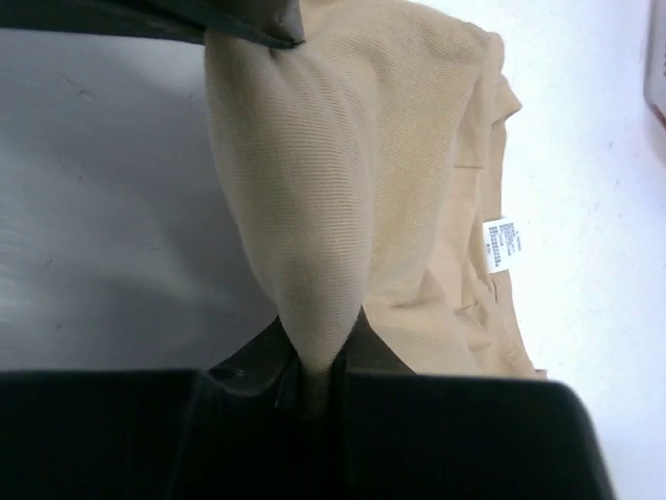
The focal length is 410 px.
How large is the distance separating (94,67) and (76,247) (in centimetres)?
5.5

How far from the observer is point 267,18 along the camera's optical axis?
0.239 feet

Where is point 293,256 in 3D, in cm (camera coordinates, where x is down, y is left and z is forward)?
(0.2, 1.0, 8.4)

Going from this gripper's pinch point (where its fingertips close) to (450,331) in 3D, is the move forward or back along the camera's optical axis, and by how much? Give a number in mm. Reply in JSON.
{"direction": "forward", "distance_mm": 33}

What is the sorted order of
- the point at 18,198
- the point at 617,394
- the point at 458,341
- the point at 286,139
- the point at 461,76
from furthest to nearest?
the point at 617,394, the point at 458,341, the point at 461,76, the point at 18,198, the point at 286,139

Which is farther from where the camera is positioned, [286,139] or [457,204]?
[457,204]

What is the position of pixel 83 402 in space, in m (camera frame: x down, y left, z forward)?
(0.012, 0.021, 0.032)

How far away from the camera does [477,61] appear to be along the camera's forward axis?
0.159m

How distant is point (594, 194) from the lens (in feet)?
1.065

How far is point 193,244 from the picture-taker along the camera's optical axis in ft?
0.464

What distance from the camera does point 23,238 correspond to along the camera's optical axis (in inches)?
4.49

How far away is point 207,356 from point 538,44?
0.934 ft

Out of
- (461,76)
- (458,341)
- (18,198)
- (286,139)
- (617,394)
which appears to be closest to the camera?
(286,139)

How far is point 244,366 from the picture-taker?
0.263 feet

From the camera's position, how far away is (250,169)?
0.081m

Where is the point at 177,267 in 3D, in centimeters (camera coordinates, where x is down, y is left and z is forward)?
(0.7, 5.6, 13.8)

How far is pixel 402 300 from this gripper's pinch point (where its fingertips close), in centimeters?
3.6

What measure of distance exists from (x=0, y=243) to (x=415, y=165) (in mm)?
128

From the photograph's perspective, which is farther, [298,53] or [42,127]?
[42,127]

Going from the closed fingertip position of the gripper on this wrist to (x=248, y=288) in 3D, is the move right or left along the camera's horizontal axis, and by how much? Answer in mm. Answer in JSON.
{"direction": "left", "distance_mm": 30}

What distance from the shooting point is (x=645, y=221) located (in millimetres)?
389

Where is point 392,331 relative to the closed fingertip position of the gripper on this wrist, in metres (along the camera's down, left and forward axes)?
(0.014, -0.025, 0.012)

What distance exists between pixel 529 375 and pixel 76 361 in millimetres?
229

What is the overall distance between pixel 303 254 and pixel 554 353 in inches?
10.52

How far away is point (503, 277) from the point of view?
0.790 feet

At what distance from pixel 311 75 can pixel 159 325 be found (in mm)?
95
